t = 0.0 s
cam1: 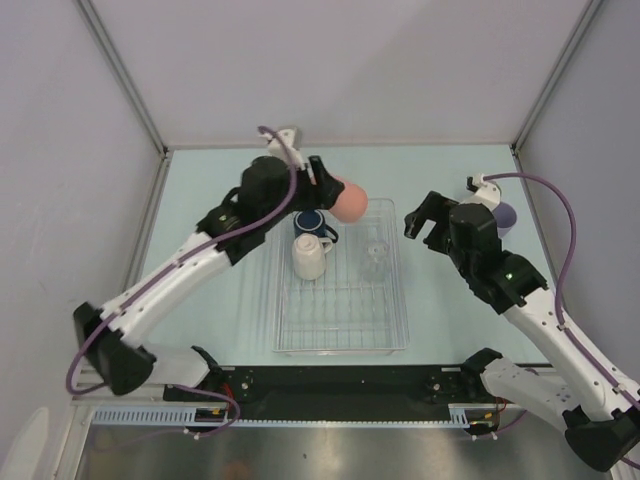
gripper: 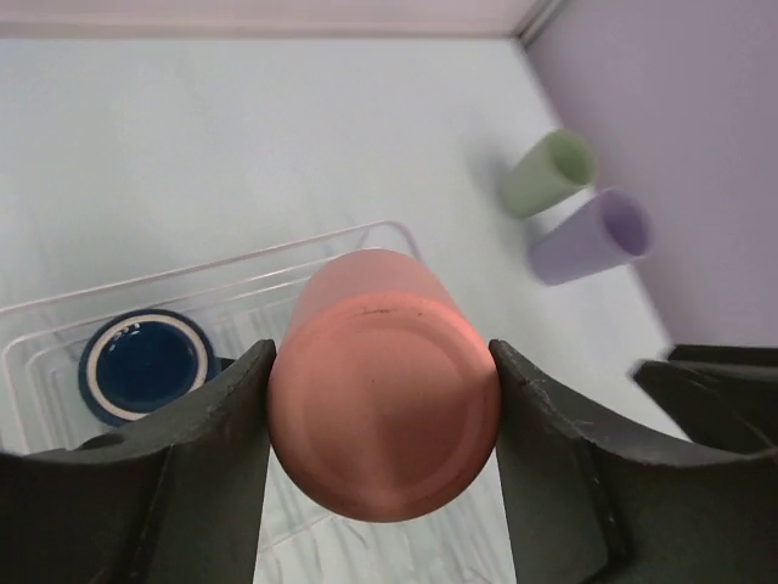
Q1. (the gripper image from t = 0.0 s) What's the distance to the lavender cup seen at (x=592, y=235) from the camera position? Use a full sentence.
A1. The depth at the lavender cup seen at (x=592, y=235) is 50.6 cm.

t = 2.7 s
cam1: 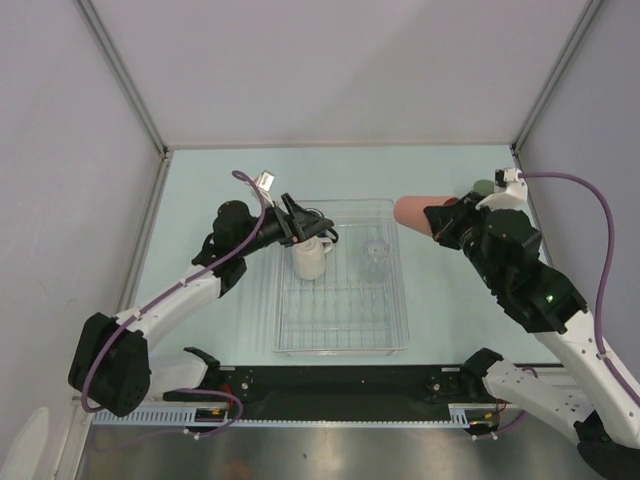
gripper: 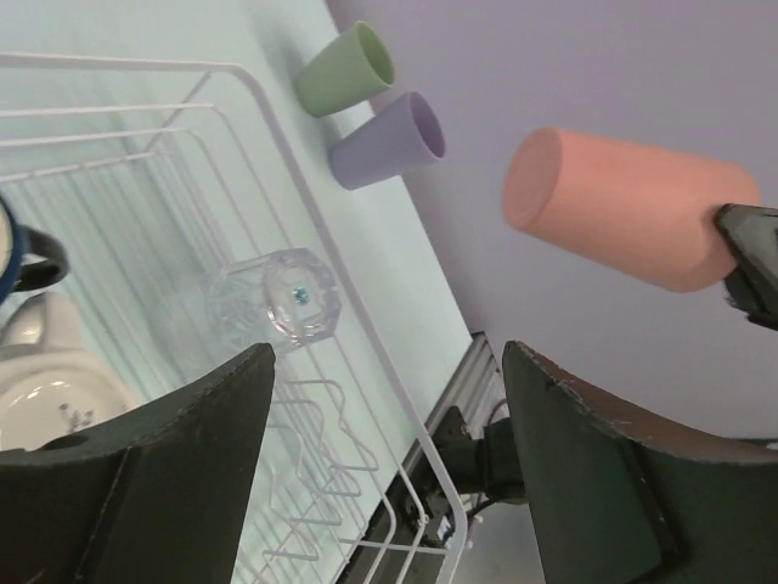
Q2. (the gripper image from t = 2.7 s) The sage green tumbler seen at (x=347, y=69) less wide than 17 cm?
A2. yes

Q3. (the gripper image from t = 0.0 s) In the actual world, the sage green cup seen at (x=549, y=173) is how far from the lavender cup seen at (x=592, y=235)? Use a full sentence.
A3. A straight line from the sage green cup seen at (x=549, y=173) to the lavender cup seen at (x=592, y=235) would be 8.6 cm long.

